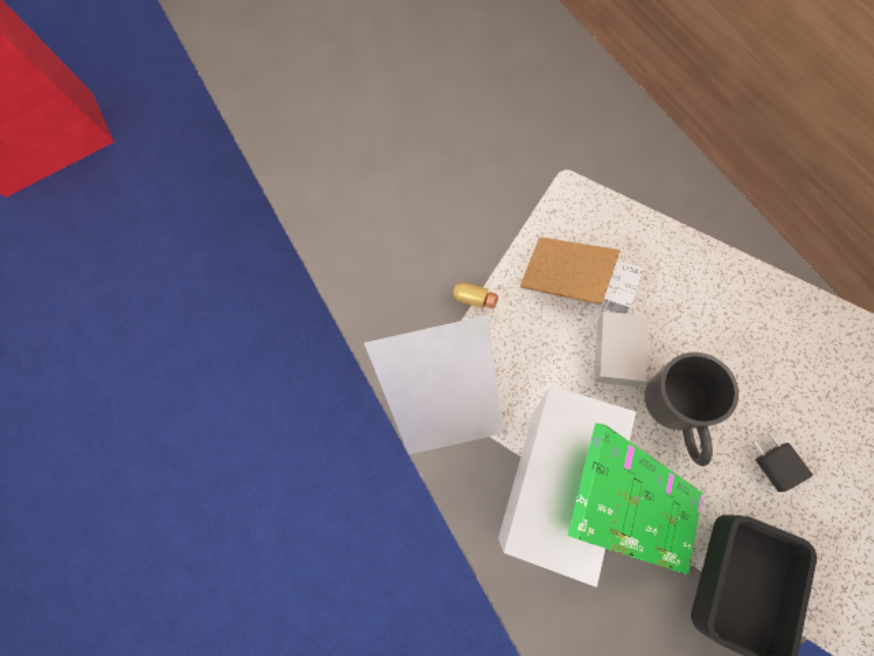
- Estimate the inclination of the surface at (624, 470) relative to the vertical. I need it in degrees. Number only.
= 37
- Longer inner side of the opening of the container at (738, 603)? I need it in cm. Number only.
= 10.5
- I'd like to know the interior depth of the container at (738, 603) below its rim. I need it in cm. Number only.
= 3.3
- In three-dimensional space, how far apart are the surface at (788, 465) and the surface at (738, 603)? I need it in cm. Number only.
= 14.1
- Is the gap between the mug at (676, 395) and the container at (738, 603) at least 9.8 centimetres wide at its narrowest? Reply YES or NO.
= NO
